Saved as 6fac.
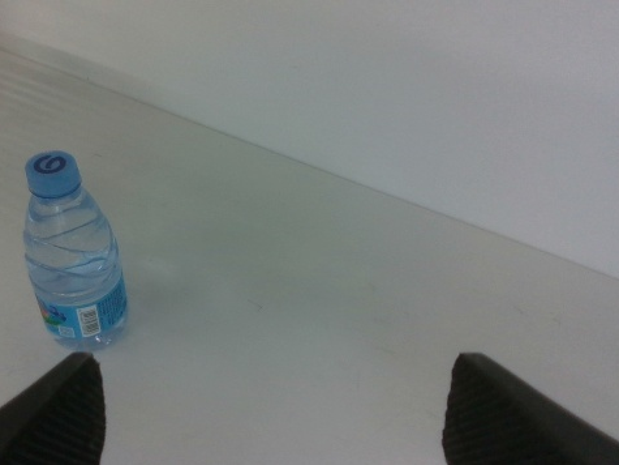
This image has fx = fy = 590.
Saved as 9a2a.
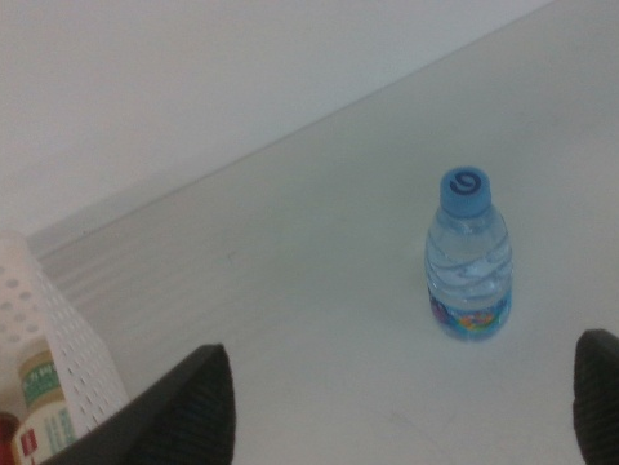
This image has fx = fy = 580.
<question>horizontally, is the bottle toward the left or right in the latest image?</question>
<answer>Right</answer>
